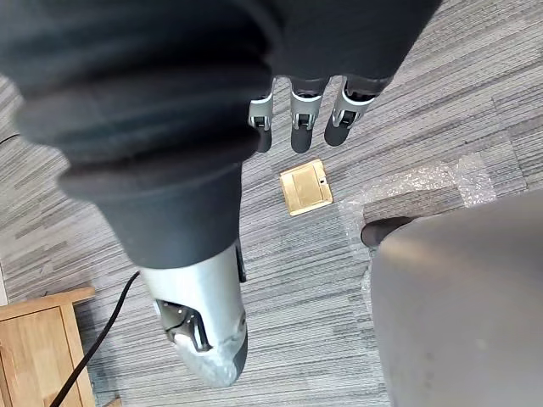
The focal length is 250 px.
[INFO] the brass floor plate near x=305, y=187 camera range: 63.1 cm
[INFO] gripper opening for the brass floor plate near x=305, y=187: 11.0 cm
